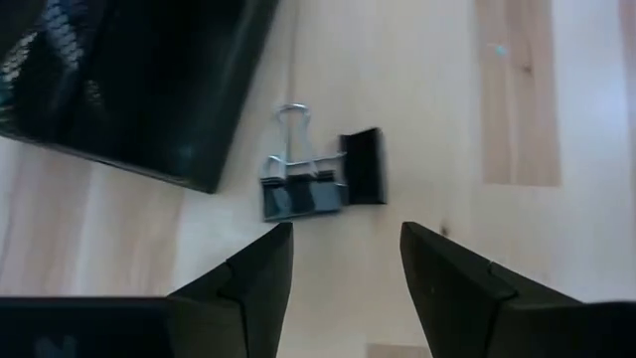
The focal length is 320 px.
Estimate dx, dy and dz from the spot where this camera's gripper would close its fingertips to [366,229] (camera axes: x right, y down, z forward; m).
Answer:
(0.010, 0.002, 0.035)

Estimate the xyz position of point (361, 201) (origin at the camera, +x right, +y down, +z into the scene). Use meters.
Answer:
(0.018, 0.008, 0.141)

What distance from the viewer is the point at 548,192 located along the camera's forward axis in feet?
0.487

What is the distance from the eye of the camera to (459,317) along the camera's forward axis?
0.070m

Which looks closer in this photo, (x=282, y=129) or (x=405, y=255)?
(x=405, y=255)

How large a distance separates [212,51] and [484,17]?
5.43 inches

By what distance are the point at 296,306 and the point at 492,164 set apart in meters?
0.111

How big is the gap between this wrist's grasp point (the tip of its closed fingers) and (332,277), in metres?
0.040

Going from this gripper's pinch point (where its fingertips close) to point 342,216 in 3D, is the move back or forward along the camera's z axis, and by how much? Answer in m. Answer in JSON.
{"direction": "forward", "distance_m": 0.036}

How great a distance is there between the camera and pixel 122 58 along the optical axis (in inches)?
5.85

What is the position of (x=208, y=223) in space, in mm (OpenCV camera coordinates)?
(-50, 18, 145)

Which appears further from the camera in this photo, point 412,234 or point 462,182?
point 462,182

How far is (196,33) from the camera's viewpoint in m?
0.157

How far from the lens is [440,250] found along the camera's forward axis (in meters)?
0.082

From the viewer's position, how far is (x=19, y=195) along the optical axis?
14.5 centimetres

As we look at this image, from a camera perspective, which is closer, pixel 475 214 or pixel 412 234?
pixel 412 234

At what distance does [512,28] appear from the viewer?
16.2 cm

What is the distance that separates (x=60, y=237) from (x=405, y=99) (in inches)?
6.73

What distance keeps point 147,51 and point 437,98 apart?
0.141m

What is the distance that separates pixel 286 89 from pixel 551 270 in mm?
147

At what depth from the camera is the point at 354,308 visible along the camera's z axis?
0.139 m

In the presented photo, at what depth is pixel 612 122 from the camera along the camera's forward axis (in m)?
0.154

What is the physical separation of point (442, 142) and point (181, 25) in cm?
13.9

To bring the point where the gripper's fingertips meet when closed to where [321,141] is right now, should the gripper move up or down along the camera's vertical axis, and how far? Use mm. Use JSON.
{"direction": "up", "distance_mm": 38}

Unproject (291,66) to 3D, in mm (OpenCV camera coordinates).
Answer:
(-14, -57, 157)
